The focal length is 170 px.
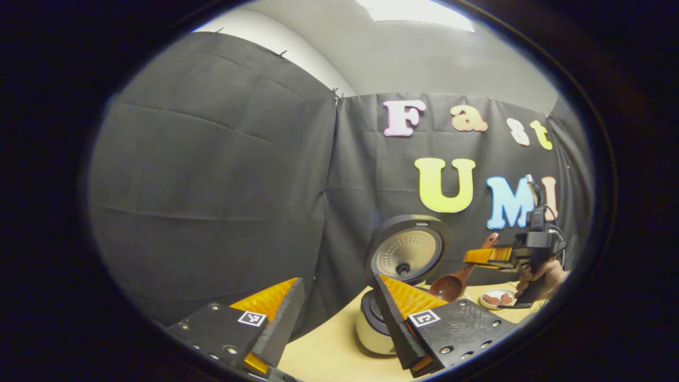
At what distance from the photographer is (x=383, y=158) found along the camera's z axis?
1.00m

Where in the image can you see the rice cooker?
(371,329)

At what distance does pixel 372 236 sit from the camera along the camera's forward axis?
432mm

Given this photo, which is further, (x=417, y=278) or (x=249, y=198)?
(x=249, y=198)

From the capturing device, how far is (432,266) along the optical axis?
43.7 cm

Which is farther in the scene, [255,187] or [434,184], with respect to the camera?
[434,184]

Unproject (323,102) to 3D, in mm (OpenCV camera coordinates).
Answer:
(-121, -794, 1134)

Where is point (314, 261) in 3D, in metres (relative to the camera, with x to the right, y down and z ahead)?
(-0.153, 0.474, 0.945)

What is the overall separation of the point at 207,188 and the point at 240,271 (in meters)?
0.41

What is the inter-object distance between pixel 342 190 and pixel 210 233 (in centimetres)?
77.8

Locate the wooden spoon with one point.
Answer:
(448, 286)

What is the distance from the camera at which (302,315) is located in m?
0.80

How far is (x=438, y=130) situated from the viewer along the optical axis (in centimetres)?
87.6

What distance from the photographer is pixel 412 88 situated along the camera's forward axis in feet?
7.38

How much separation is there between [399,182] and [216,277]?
3.430ft

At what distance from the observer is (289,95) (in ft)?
2.72

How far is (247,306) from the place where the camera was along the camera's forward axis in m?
0.08

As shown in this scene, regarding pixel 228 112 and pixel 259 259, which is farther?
pixel 259 259

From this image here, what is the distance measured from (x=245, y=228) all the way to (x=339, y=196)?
59.9 cm
